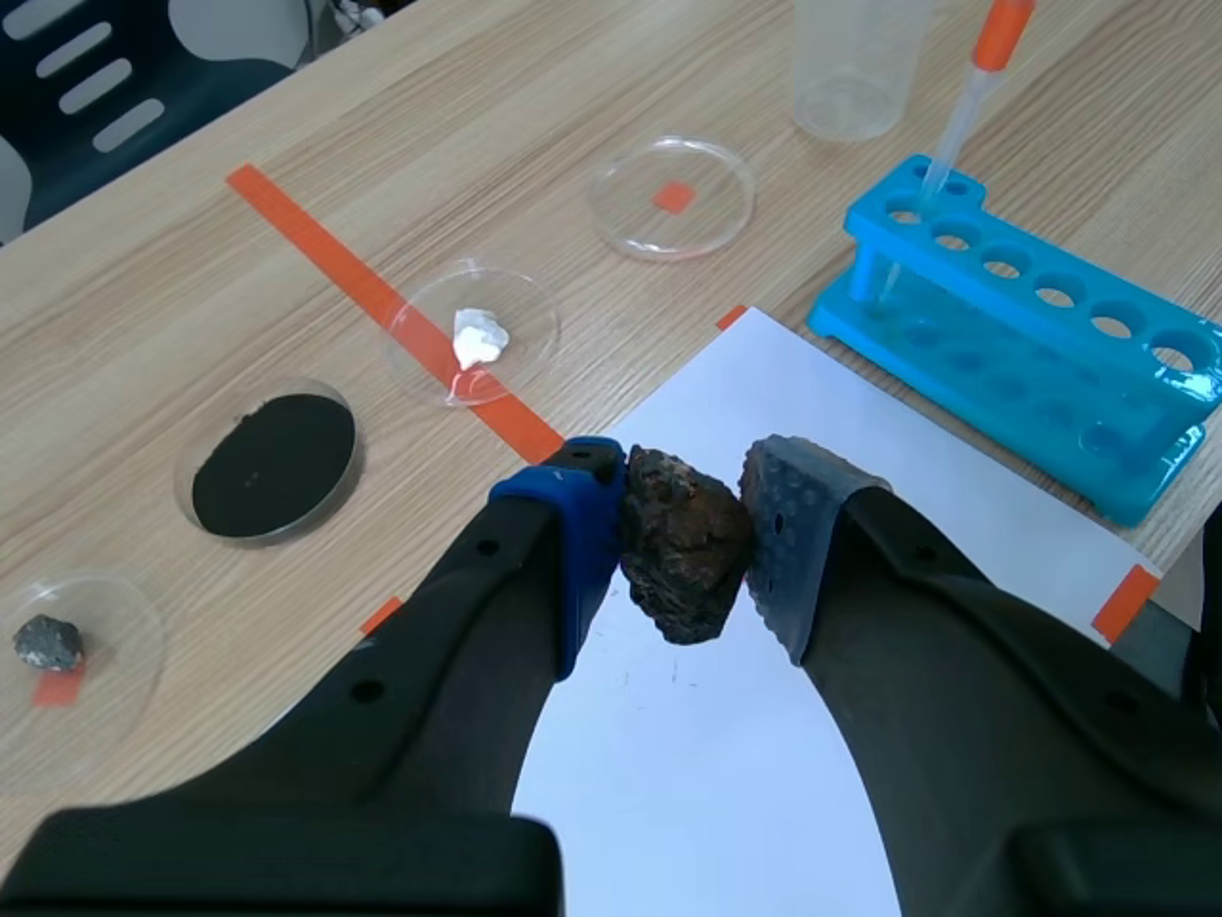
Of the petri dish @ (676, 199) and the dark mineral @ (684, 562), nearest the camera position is the dark mineral.
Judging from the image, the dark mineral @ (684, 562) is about 3.4cm long.
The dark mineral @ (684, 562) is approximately 2.4cm in width.
